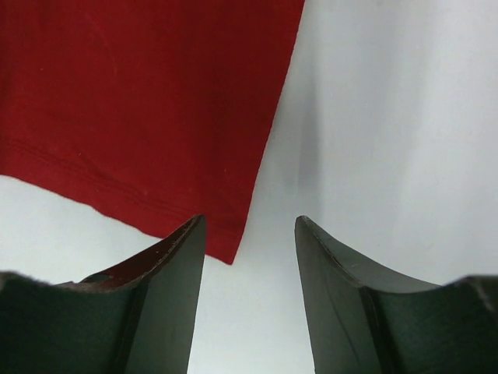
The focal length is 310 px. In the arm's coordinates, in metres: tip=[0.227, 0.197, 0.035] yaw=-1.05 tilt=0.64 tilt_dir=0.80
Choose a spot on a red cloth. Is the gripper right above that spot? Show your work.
Red cloth: pixel (138, 103)
Spot straight below the gripper: (258, 202)
Offset right in the image ≈ -0.065 m
Offset up in the image ≈ 0.056 m
Image right, in the arm's axes = (cos(yaw), sin(yaw)) = (cos(-1.05), sin(-1.05)) = (0.498, -0.867)
Image up, in the arm's axes = (-sin(yaw), cos(yaw)) = (0.867, 0.498)
Move = offset right * image right + offset up * image up = -0.065 * (0.498, -0.867) + 0.056 * (0.867, 0.498) = (0.016, 0.084) m
Target = tip + move = (0.227, 0.197) + (0.016, 0.084) = (0.243, 0.281) m
Length of the move = sqrt(0.016^2 + 0.084^2) = 0.086 m
Lined up (within 0.02 m)? 0.086 >= 0.02, so no
